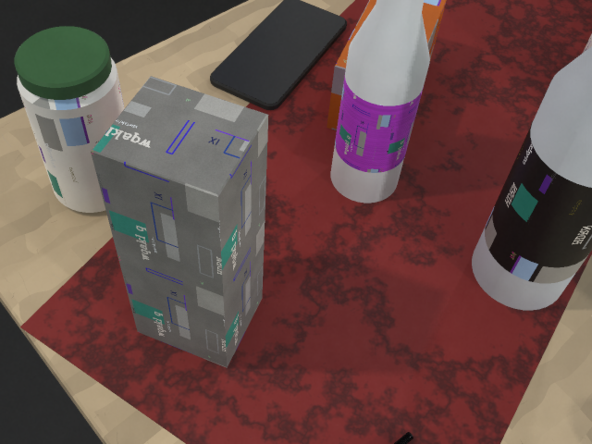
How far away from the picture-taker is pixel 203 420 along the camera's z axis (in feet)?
1.60

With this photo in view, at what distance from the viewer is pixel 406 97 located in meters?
0.52

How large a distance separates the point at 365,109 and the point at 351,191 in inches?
3.80

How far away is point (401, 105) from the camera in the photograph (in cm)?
52.3

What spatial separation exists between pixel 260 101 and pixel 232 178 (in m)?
0.32

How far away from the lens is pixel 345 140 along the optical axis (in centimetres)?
56.7

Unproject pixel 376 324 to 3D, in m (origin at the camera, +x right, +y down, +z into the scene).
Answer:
(0.061, 0.078, 0.542)

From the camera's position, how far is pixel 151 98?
0.39 meters

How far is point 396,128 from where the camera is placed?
1.776ft

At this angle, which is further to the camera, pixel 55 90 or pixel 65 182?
pixel 65 182

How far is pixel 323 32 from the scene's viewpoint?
2.403ft

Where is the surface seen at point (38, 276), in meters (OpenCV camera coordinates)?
(-0.200, 0.042, 0.551)

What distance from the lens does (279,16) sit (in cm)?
74.5

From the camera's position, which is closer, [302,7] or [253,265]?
[253,265]

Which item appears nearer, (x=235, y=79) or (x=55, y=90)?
(x=55, y=90)

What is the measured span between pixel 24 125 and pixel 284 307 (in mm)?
299

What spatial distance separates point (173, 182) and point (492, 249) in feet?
0.91
